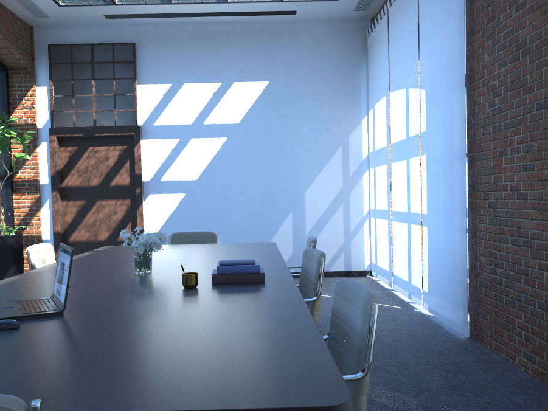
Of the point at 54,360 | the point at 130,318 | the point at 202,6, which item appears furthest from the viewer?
the point at 202,6

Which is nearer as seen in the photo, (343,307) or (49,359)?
(49,359)

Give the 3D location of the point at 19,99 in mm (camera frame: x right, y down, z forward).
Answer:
(-3914, -1630, 8212)

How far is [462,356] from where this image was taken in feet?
13.9

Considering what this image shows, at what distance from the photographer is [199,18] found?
8.15 metres

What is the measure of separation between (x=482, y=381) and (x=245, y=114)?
18.7ft

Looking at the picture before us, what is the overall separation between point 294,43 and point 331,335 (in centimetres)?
678

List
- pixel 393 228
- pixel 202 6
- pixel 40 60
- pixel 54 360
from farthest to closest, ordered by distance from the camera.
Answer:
pixel 40 60
pixel 202 6
pixel 393 228
pixel 54 360

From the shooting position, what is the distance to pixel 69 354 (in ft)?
5.46

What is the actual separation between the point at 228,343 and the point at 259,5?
6792 millimetres

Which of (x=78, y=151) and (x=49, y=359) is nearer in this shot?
(x=49, y=359)

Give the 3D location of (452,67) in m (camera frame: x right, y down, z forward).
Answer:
(1.60, -1.24, 4.92)

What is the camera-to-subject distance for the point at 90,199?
8.39m

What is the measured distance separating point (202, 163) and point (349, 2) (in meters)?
3.18

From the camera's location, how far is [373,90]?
8.02 meters

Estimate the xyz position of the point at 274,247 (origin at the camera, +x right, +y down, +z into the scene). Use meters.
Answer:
(0.00, 0.40, 5.06)

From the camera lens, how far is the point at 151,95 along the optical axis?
27.4 ft

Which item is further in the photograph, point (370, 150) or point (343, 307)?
point (370, 150)

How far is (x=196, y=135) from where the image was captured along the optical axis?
27.5ft

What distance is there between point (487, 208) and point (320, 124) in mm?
4360

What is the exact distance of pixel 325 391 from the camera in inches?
51.4

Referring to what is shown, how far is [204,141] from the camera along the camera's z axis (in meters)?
8.39

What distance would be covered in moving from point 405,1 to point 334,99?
2314 millimetres
